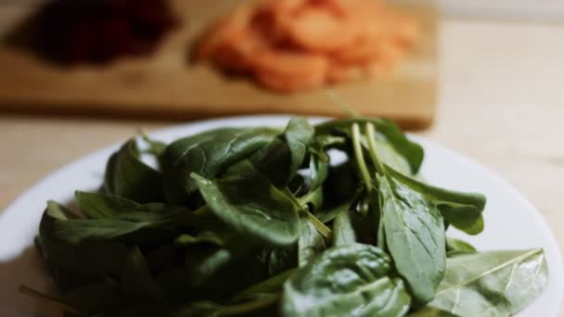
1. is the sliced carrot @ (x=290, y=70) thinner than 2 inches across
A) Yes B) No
A
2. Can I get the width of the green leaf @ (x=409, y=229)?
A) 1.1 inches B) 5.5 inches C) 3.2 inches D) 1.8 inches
A
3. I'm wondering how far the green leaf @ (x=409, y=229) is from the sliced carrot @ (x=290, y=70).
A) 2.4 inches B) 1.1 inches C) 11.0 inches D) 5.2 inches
C
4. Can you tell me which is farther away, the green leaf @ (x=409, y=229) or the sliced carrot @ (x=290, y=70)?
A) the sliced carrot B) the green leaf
A
